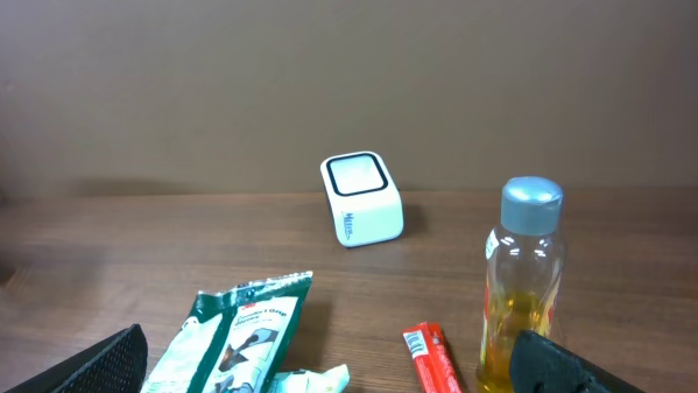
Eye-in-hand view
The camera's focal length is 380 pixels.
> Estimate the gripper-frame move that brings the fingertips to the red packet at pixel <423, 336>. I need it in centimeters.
8.0 centimetres right; 16.2 centimetres down; 17.7 centimetres forward
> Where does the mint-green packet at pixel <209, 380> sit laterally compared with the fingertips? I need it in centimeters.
9.4 centimetres left
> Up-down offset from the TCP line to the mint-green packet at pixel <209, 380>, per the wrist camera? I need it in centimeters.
17.1 centimetres down
